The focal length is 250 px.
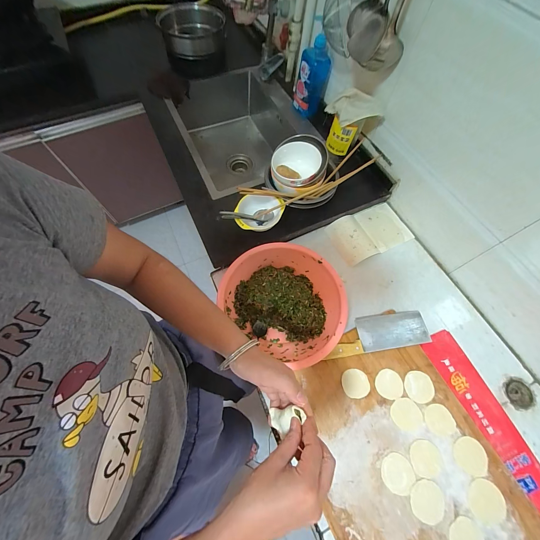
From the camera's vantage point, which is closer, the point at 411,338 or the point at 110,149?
the point at 411,338

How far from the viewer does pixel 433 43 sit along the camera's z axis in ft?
1.72

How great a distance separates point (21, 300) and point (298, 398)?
0.27 meters

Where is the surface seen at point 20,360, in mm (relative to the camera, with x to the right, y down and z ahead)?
(-177, 64, 181)

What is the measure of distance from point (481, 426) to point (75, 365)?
0.78 meters

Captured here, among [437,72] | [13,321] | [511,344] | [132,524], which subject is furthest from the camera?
[511,344]

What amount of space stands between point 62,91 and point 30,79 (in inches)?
4.38

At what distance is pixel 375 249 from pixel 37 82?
1.45 m

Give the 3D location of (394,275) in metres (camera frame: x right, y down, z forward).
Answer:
(0.349, 0.013, 0.717)

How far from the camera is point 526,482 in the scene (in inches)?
21.28

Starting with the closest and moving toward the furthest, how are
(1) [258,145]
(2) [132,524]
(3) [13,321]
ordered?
(3) [13,321] → (2) [132,524] → (1) [258,145]

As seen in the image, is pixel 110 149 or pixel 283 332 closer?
pixel 283 332

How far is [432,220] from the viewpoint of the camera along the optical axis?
71.1 centimetres

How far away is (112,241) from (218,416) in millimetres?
328

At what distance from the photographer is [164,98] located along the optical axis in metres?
0.92

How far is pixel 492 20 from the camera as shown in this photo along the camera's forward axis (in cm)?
44.3

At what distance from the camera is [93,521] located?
208mm

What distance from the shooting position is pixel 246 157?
1060mm

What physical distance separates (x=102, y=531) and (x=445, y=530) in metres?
0.60

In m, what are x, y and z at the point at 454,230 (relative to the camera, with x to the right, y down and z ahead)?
(0.479, -0.104, 0.663)

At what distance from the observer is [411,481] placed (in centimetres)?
51.7

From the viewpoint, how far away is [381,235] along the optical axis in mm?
772

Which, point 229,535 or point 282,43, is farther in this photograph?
point 282,43
